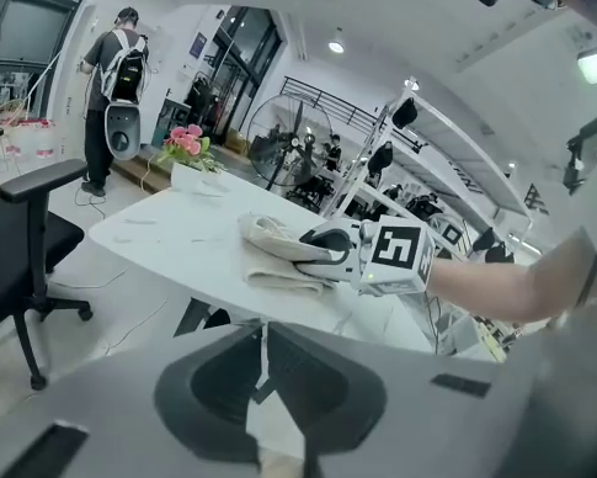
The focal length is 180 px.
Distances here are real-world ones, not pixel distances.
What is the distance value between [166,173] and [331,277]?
7.824 ft

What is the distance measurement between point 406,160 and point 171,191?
187.1 cm

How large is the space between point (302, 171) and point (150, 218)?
60.89 inches

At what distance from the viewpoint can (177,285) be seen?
7.46 inches

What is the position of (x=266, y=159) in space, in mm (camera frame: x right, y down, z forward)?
(-259, -683, 1499)

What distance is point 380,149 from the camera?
130.7cm

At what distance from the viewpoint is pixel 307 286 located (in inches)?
12.13

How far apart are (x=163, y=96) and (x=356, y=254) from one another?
3.275 meters

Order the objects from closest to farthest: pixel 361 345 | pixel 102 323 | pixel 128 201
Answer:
1. pixel 361 345
2. pixel 102 323
3. pixel 128 201

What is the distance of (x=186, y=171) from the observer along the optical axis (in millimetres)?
358

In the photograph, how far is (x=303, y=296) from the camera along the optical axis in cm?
30.7

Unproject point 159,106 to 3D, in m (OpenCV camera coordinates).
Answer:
(-1.930, -1.953, 1.856)

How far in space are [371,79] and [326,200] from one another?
18.673 ft

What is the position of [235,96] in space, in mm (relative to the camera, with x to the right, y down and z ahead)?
(-1732, -4323, 4540)

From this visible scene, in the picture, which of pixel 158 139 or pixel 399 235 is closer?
pixel 399 235

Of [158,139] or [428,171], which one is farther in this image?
[158,139]

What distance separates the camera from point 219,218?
379 millimetres

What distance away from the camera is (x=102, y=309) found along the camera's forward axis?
58.3 cm

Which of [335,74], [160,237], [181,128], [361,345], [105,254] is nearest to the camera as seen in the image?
[361,345]

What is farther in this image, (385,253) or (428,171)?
(428,171)

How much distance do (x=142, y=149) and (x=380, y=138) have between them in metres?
2.993

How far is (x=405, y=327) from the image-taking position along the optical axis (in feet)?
1.355

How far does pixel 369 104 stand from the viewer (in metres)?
5.816
